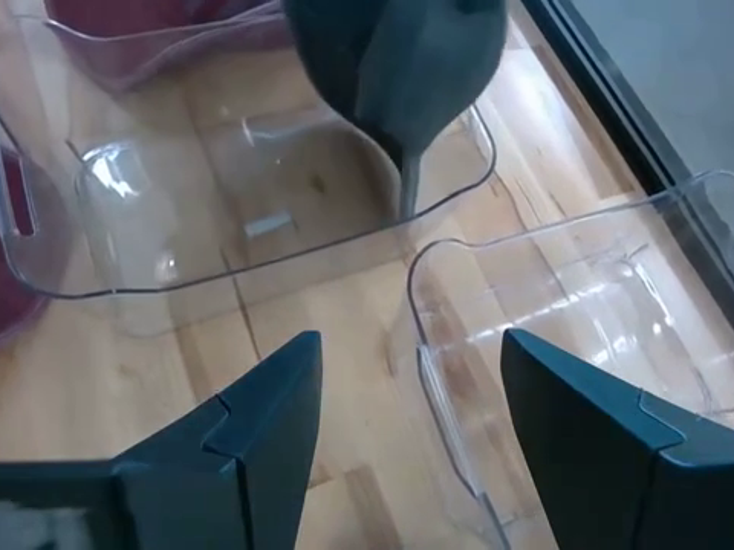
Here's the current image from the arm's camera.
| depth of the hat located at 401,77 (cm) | 25.2 |
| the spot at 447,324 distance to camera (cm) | 35.5 |
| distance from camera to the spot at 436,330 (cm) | 35.2 |
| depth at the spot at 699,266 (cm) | 40.9 |
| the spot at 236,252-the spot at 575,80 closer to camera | spot at 236,252 |
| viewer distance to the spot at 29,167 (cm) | 34.4 |
